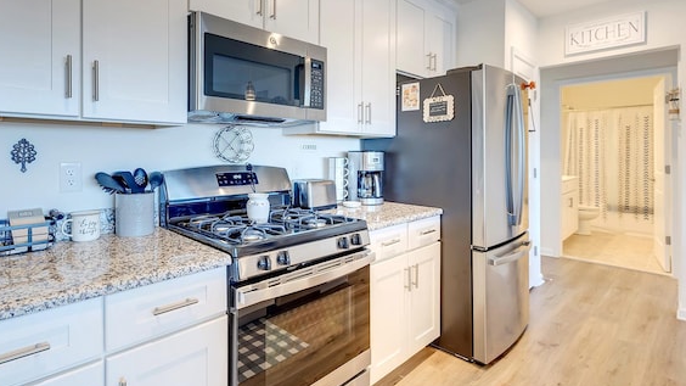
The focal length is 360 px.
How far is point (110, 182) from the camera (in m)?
1.54
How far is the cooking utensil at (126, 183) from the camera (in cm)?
156.1
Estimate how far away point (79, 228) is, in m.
1.45
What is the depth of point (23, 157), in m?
1.40
